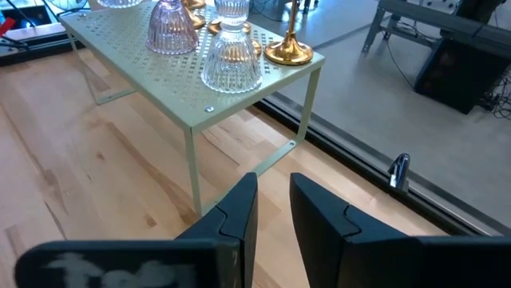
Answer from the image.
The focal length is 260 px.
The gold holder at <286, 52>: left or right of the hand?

right

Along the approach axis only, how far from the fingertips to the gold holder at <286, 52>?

25.6 centimetres

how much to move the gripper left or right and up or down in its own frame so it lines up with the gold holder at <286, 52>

3.0 centimetres to the right; 4.7 centimetres up

